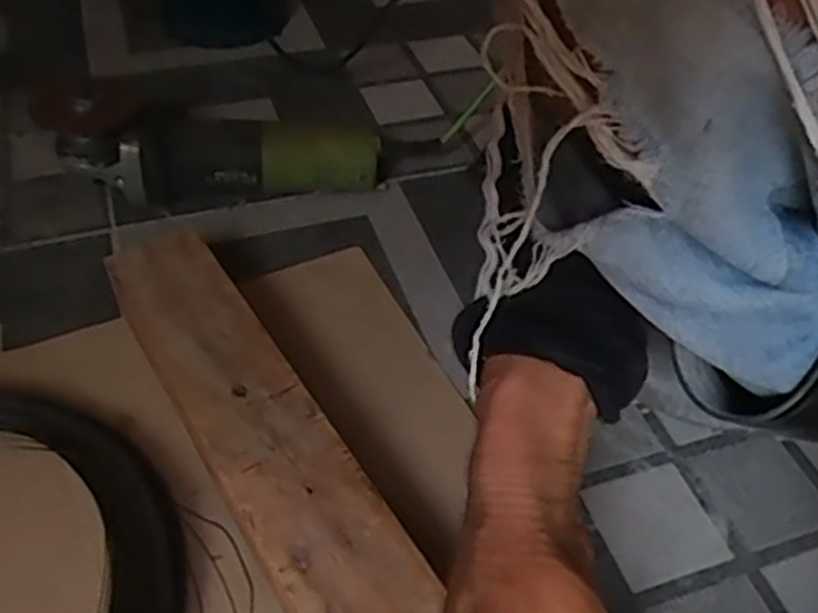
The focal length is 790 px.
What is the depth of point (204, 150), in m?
0.628
